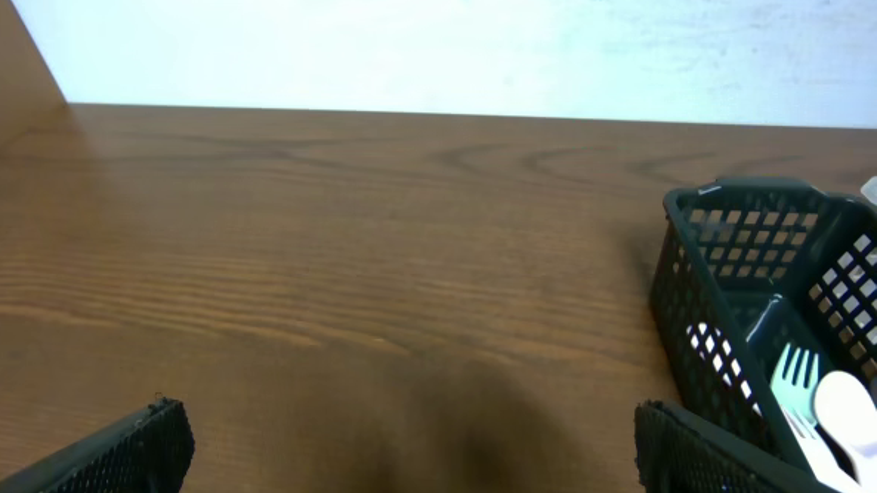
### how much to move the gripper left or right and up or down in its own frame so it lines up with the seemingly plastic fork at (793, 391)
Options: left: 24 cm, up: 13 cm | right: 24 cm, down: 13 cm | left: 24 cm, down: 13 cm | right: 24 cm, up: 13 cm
right: 24 cm, down: 13 cm

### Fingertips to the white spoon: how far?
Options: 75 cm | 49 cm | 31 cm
31 cm

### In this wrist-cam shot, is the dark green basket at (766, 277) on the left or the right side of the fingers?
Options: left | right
right

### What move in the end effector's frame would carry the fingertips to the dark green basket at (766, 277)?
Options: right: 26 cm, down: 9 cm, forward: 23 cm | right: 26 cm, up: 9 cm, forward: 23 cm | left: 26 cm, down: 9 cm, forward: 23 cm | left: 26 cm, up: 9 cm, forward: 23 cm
right: 26 cm, down: 9 cm, forward: 23 cm

